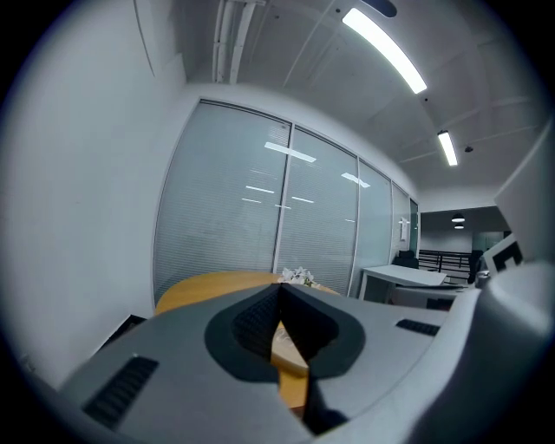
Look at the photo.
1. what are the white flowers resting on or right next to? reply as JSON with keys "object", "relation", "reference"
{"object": "white flowers", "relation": "next to", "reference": "wooden table"}
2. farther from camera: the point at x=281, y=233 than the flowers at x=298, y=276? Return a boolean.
True
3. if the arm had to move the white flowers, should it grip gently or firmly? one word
Gently
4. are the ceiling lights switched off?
No, the ceiling lights are on.
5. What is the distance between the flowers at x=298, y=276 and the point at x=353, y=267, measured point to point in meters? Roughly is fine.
1.3 m.
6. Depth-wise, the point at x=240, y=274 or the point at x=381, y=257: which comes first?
The point at x=240, y=274.
